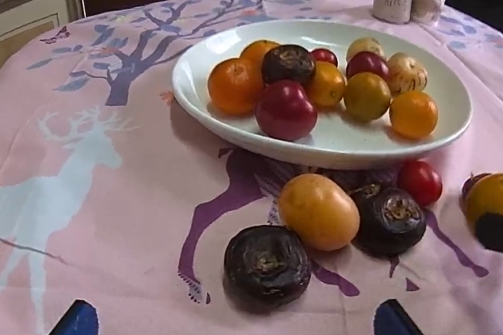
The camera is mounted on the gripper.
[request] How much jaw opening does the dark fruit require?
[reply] 4.1 centimetres
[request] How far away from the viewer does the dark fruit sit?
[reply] 15.7 centimetres
